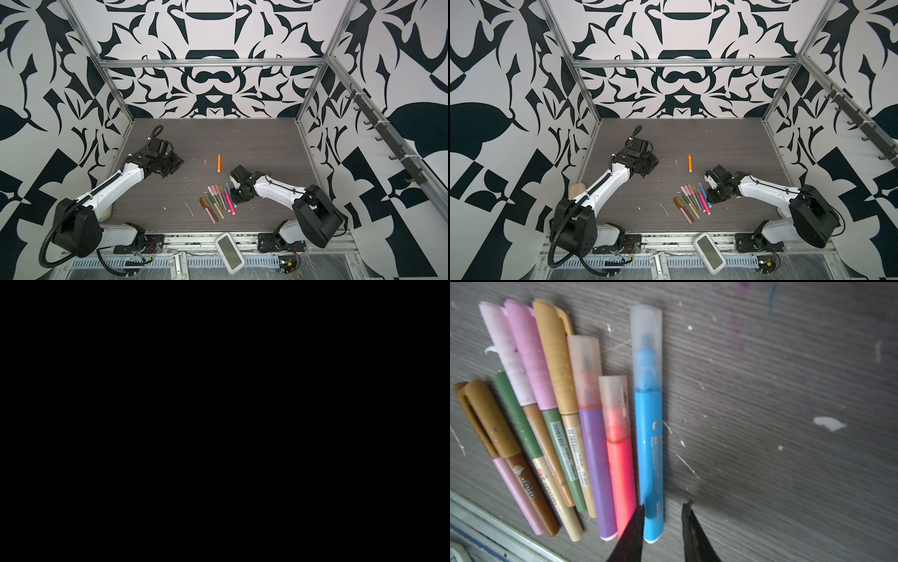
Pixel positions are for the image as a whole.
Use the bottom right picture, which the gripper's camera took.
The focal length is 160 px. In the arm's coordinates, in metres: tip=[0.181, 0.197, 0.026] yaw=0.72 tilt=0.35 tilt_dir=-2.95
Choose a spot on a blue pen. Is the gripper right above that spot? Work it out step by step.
Blue pen: at (648, 440)
Where the gripper would land: (670, 494)
Error right in the picture ≈ -0.009 m
Error up in the picture ≈ 0.043 m
Picture right, in the arm's axes = (cos(yaw), sin(yaw)) = (cos(0.72), sin(0.72)) = (0.752, 0.659)
Picture up, in the arm's axes = (-sin(yaw), cos(yaw)) = (-0.659, 0.752)
Move = error right * picture right + error up * picture up = -0.009 * (0.752, 0.659) + 0.043 * (-0.659, 0.752) = (-0.035, 0.026) m
New position = tip + move = (0.181, 0.197) + (-0.035, 0.026) = (0.146, 0.223) m
Length of the move = sqrt((-0.035)^2 + 0.026^2) = 0.044 m
Lined up (within 0.02 m)? 0.044 >= 0.02, so no
